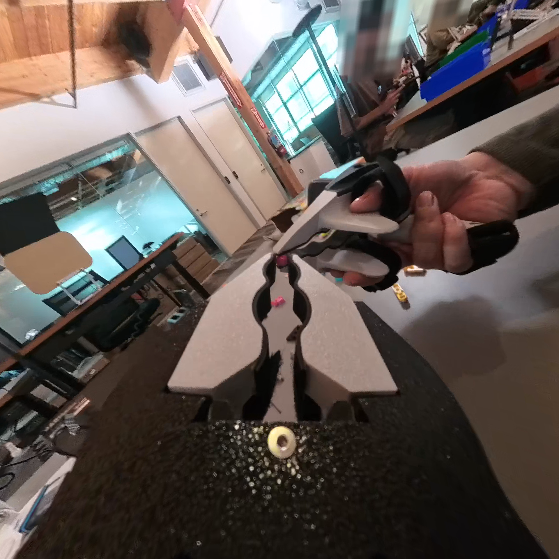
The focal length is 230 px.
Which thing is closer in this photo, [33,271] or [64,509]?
[64,509]

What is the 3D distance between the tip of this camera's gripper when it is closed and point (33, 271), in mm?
1606

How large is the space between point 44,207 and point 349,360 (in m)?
1.723

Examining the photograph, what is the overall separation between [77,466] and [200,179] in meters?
4.767

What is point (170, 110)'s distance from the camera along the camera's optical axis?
12.896 feet

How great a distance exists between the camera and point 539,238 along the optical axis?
214 millimetres

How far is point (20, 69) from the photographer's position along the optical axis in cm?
275.5

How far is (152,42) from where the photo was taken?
337.2 cm

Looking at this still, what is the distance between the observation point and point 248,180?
488.3 cm

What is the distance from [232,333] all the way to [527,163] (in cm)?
23.7

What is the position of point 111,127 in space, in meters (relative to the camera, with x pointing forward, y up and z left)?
(3.373, 2.188, 2.418)

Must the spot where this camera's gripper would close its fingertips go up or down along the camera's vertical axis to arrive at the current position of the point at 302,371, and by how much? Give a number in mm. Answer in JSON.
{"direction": "down", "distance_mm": 43}

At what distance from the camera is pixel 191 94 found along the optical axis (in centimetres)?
417.1

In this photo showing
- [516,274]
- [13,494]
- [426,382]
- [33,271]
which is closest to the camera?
[426,382]

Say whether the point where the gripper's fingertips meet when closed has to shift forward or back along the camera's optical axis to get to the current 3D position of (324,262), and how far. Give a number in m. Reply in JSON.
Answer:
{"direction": "forward", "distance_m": 0.021}

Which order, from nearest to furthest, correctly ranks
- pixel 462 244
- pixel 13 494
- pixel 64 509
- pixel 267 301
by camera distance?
pixel 64 509 < pixel 267 301 < pixel 462 244 < pixel 13 494

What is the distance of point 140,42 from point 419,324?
5.056 meters

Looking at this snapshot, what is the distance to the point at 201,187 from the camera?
13.861 ft

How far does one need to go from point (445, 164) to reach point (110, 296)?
1784mm

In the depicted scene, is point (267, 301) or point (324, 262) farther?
point (324, 262)

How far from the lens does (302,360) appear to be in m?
0.072

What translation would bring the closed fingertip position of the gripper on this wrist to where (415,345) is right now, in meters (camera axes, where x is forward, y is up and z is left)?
(0.051, -0.073, -0.118)

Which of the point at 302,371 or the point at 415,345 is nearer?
the point at 302,371

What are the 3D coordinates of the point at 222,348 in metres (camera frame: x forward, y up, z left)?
(0.075, -0.022, 0.018)

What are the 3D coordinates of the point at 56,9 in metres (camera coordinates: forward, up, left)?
(2.554, 2.944, 2.433)

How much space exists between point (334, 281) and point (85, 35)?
15.972ft

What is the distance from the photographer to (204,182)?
4.272 m
